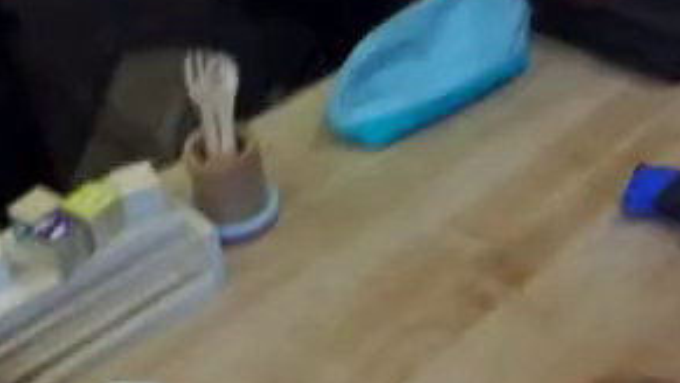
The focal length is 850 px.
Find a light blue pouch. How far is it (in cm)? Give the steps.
Location: (447, 50)
Opposite edges: (404, 10), (454, 110)
Size in pixels = √((454 - 404)² + (110 - 10)²) = 112 px
Real size ≈ 10.2 cm
Depth = focal length · real size / size in pixels = 850 · 10.2 / 112 = 77.4 cm
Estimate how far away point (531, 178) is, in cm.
71.1
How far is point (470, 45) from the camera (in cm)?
76.9
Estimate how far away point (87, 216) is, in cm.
58.3
